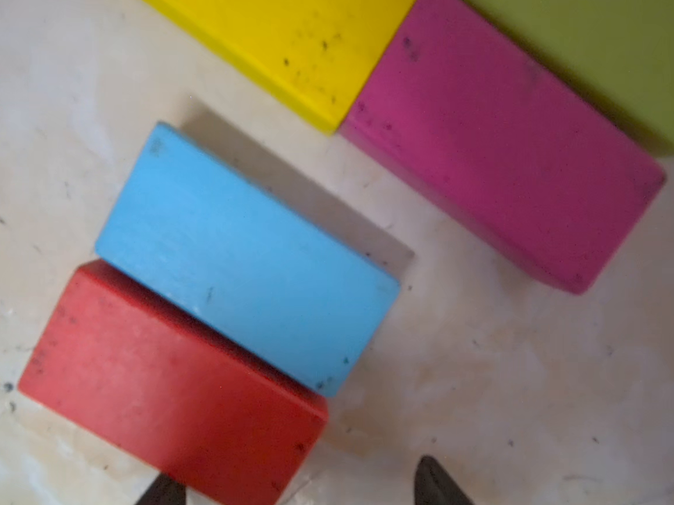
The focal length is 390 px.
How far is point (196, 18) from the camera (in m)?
0.07
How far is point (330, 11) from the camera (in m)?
0.07
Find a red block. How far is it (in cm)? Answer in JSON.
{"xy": [172, 383], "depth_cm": 8.0}
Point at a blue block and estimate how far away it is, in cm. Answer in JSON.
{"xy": [244, 256], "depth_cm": 7.8}
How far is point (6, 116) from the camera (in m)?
0.09
